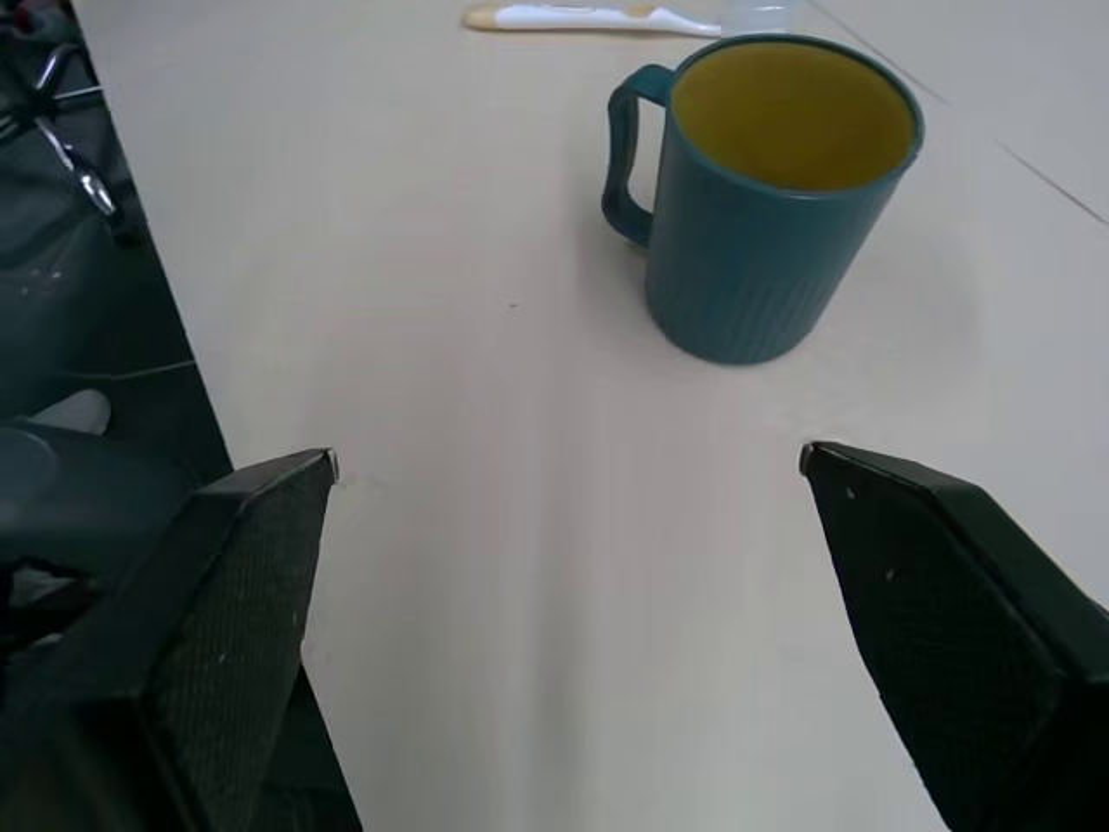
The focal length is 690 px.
[request] Let me know whether the mug near <785, 196> exceeds 14 cm in width. Answer yes or no.
[reply] No
